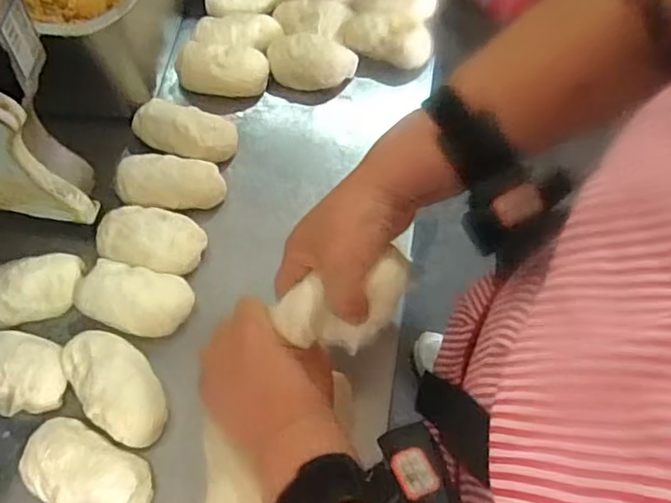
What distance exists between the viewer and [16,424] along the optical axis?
503mm

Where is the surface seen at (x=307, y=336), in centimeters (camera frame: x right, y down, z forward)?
(-2.0, 5.2, 42.0)

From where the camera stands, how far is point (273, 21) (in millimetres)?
635

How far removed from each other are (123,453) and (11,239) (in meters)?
0.280

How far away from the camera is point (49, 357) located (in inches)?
19.34

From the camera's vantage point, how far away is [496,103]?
14.77 inches

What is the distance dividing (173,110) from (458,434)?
14.61 inches

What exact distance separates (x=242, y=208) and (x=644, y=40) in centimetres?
34.8

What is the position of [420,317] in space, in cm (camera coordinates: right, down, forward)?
(17.4, 13.1, 136.4)

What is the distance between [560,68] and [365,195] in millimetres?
134

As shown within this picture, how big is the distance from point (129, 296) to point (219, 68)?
0.245 meters

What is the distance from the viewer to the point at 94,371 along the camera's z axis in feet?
1.567

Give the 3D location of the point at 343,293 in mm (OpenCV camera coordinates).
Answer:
(4, 24, 394)

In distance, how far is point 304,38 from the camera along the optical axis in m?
0.612

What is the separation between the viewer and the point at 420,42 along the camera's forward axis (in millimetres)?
640

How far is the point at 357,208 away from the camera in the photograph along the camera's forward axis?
1.290 feet

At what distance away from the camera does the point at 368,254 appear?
39.4 centimetres

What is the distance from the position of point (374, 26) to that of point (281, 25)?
3.81 inches
